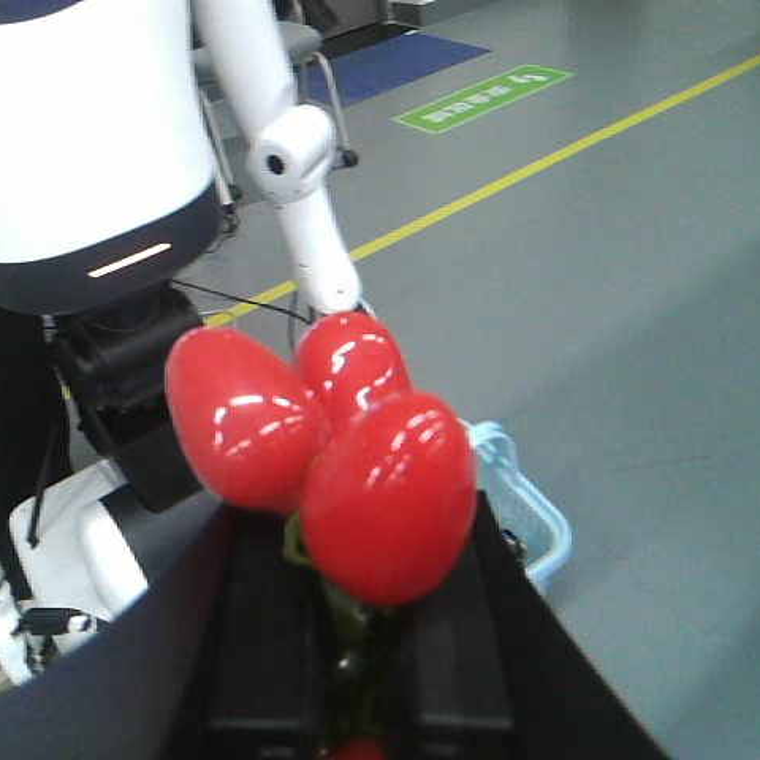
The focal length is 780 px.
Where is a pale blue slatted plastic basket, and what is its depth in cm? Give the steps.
Pixel: (521, 507)
Endpoints: (478, 423), (558, 568)
Apparent size = sqrt((558 - 478)^2 + (568 - 423)^2) = 166 px
Real size ≈ 24.0 cm
Distance from the camera = focal length * real size / apparent size = 780 * 24.0 / 166 = 112.8 cm
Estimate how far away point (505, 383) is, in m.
1.794
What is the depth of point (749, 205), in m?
2.280
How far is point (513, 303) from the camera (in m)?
2.064
